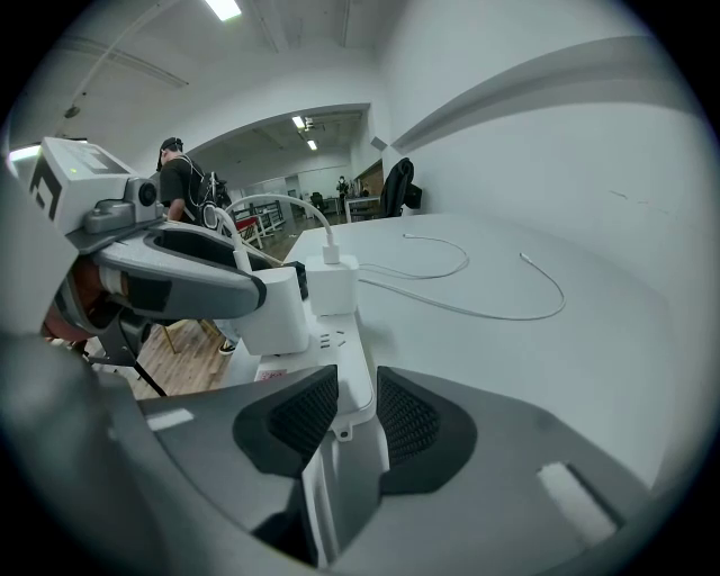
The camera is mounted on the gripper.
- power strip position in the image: column 343, row 360
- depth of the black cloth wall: Black cloth wall not visible
